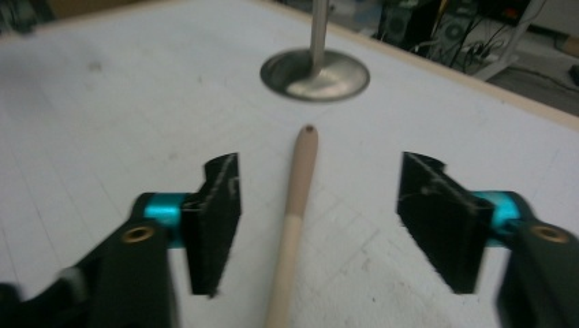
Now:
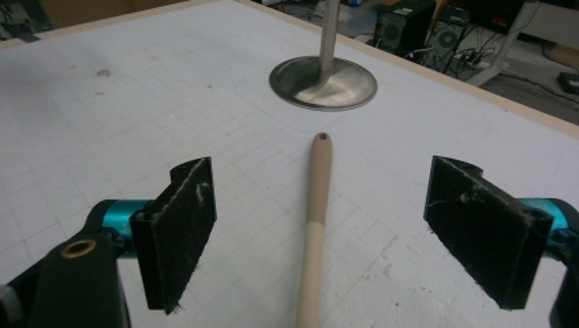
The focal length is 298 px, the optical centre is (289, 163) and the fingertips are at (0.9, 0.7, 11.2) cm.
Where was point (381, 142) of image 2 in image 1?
[370, 135]
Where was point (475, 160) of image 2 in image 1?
[463, 153]
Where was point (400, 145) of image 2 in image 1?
[389, 138]
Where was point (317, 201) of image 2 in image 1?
[297, 194]
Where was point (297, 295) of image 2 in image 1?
[270, 289]
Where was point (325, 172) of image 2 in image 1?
[308, 165]
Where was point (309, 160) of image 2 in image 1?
[293, 153]
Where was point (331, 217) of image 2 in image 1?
[312, 211]
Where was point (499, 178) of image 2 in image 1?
[489, 171]
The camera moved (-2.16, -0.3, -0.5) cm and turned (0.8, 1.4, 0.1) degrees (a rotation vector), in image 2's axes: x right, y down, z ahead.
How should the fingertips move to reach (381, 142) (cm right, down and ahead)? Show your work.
Match in image 1: (370, 135)
Lens distortion: small
Without the rotation = (370, 135) rotated by (-0.8, -1.4, -0.1) degrees = (362, 139)
Parallax in x = 362 - 381 = -19 px
Pixels from centre = 362 - 289 = 73 px
Depth = (focal length × move right - pixels from centre × move ahead) / parallax = (298 × (-2.16) - 73 × (-0.5)) / (-19) = (-643.68 - (-36.5)) / (-19) = -607.18 / (-19) = 32.0 cm
Right of the camera = (x - centre x) × depth / focal length = (381 - 289) × 32.0 / 298 = 9.9 cm
Down from the camera = (y - centre y) × depth / focal length = (142 - 163) × 32.0 / 298 = -2.3 cm
From the fingertips = (right, down, depth) - fingertips = (9.9, -2.3, 32.0) - (0.9, 0.7, 11.2) = (9.0, -3.0, 20.8) cm
Between the fingers? no
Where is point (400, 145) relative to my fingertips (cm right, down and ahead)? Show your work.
Match in image 1: (389, 138)
Lens distortion: small
Without the rotation = (389, 138) rotated by (-0.8, -1.4, -0.1) degrees = (381, 142)
Parallax in x = 381 - 400 = -19 px
Pixels from centre = 381 - 289 = 92 px
Depth = (focal length × move right - pixels from centre × move ahead) / parallax = (298 × (-2.16) - 92 × (-0.5)) / (-19) = (-643.68 - (-46)) / (-19) = -597.68 / (-19) = 31.5 cm
Right of the camera = (x - centre x) × depth / focal length = (400 - 289) × 31.5 / 298 = 11.7 cm
Down from the camera = (y - centre y) × depth / focal length = (145 - 163) × 31.5 / 298 = -1.9 cm
From the fingertips = (right, down, depth) - fingertips = (11.7, -1.9, 31.5) - (0.9, 0.7, 11.2) = (10.8, -2.6, 20.3) cm
Between the fingers? no
